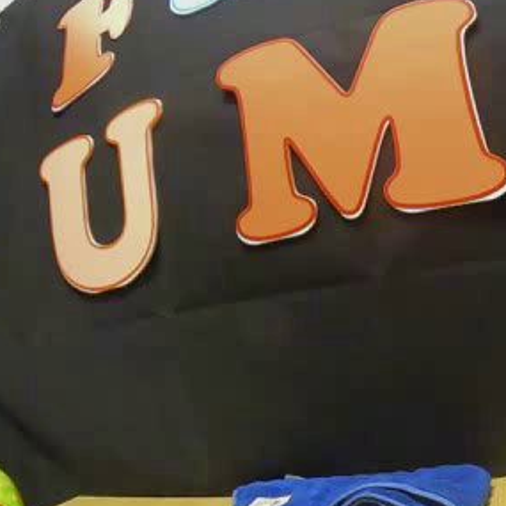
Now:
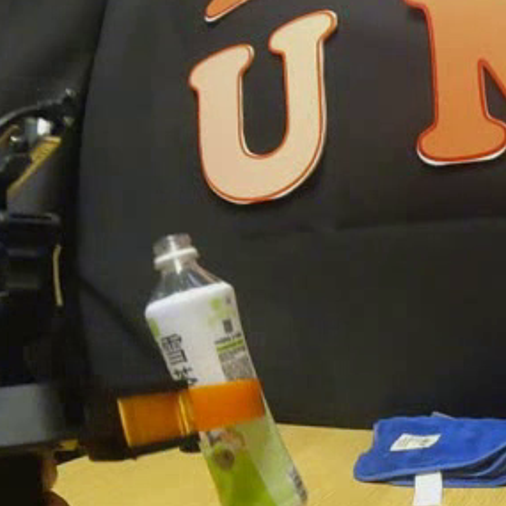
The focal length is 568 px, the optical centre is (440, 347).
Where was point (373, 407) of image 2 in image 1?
[227, 475]
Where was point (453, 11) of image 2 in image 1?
[260, 92]
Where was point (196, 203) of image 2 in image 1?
[54, 294]
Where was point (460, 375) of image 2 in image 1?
[298, 440]
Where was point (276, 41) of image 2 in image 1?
[111, 131]
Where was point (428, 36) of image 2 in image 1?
[240, 118]
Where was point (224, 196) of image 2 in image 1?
[77, 286]
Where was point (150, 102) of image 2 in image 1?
[8, 192]
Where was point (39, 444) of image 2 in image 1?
moved
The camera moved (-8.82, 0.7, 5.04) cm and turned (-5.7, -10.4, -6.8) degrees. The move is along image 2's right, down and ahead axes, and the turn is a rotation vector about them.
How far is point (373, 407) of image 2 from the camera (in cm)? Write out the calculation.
In image 1: (227, 475)
Lens distortion: too large to triangulate
Depth by eye ≈ 79.0 cm
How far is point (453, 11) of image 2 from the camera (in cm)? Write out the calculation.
In image 1: (260, 92)
Lens distortion: too large to triangulate
Depth by eye ≈ 61.9 cm
